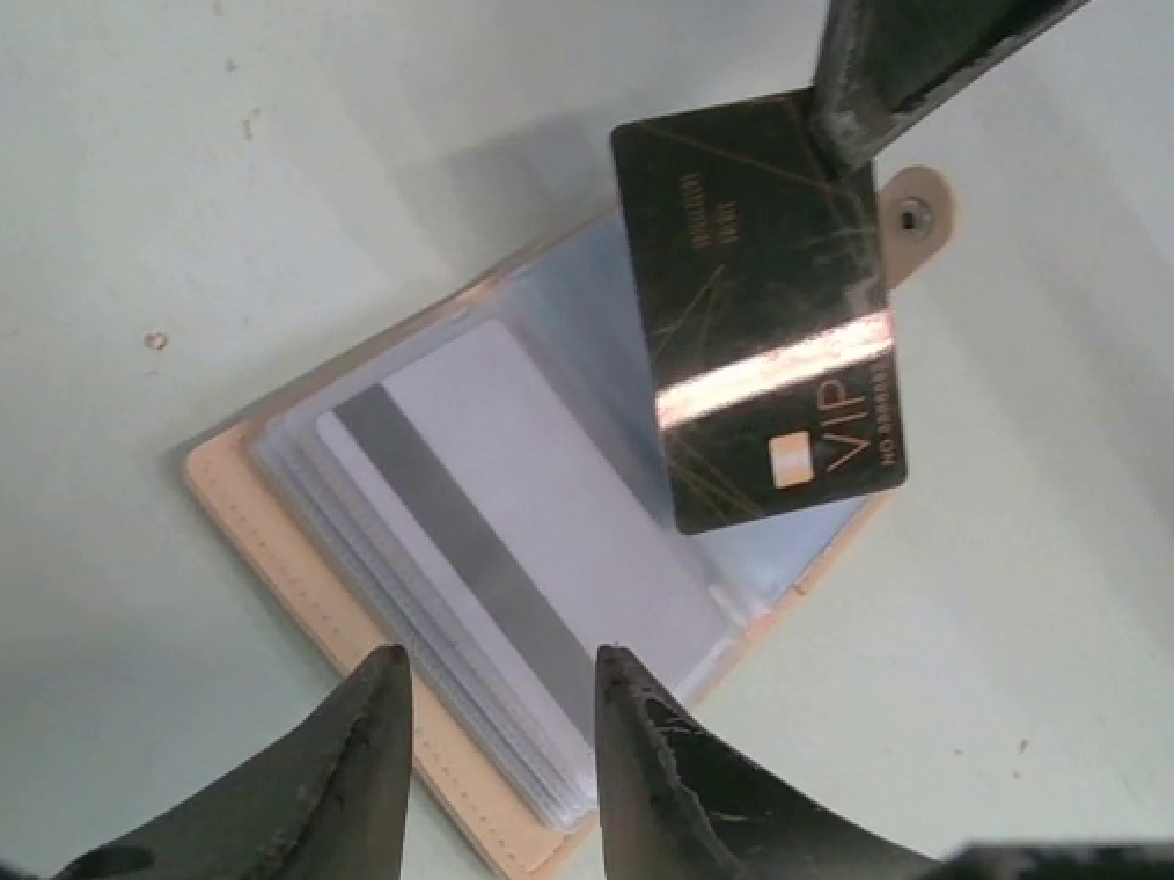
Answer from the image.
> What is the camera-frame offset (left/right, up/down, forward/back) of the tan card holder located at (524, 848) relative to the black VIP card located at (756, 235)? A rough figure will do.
47 millimeters to the left, 121 millimeters down, 12 millimeters back
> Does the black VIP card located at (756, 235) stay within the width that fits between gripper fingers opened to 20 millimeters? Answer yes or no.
no
